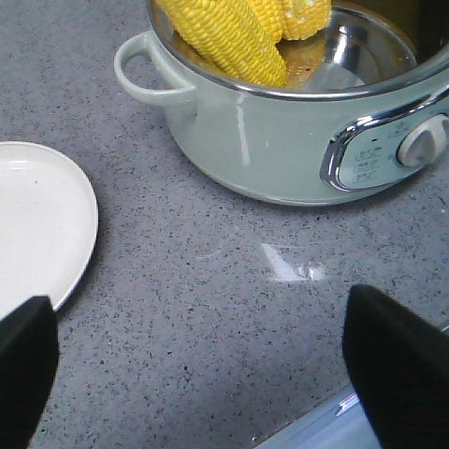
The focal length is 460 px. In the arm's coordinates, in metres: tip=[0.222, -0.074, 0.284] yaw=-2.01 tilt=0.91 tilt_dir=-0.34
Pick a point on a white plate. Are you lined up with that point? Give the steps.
White plate: pixel (6, 210)
Where the gripper would land if it went straight down: (229, 417)
Offset right in the image ≈ -0.188 m
Offset up in the image ≈ 0.165 m
Image right, in the arm's axes = (cos(yaw), sin(yaw)) = (cos(-2.01), sin(-2.01)) = (-0.425, -0.905)
Image up, in the arm's axes = (-sin(yaw), cos(yaw)) = (0.905, -0.425)
Move = offset right · image right + offset up · image up = -0.188 · (-0.425, -0.905) + 0.165 · (0.905, -0.425) = (0.229, 0.100) m
New position = tip + move = (0.222, -0.074) + (0.229, 0.100) = (0.451, 0.026) m
Length of the move = √(0.229² + 0.100²) = 0.250 m
Lined up (within 0.02 m)? 0.250 ≥ 0.02, so no
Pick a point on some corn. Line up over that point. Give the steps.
Corn: pixel (224, 30)
Where the gripper would land if it went straight down: (229, 417)
Offset right in the image ≈ 0.008 m
Offset up in the image ≈ 0.217 m
Image right, in the arm's axes = (cos(yaw), sin(yaw)) = (cos(-2.01), sin(-2.01)) = (-0.425, -0.905)
Image up, in the arm's axes = (-sin(yaw), cos(yaw)) = (0.905, -0.425)
Move = offset right · image right + offset up · image up = 0.008 · (-0.425, -0.905) + 0.217 · (0.905, -0.425) = (0.193, -0.099) m
New position = tip + move = (0.222, -0.074) + (0.193, -0.099) = (0.415, -0.173) m
Length of the move = √(0.193² + (-0.099)²) = 0.217 m
Lined up to begin with (within 0.02 m)? 0.217 ≥ 0.02, so no
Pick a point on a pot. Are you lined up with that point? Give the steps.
Pot: pixel (377, 112)
Where the gripper would land if it went straight down: (229, 417)
Offset right in the image ≈ 0.097 m
Offset up in the image ≈ 0.152 m
Image right, in the arm's axes = (cos(yaw), sin(yaw)) = (cos(-2.01), sin(-2.01)) = (-0.425, -0.905)
Image up, in the arm's axes = (-sin(yaw), cos(yaw)) = (0.905, -0.425)
Move = offset right · image right + offset up · image up = 0.097 · (-0.425, -0.905) + 0.152 · (0.905, -0.425) = (0.096, -0.152) m
New position = tip + move = (0.222, -0.074) + (0.096, -0.152) = (0.318, -0.226) m
Length of the move = √(0.096² + (-0.152)²) = 0.180 m
Lined up (within 0.02 m)? 0.180 ≥ 0.02, so no
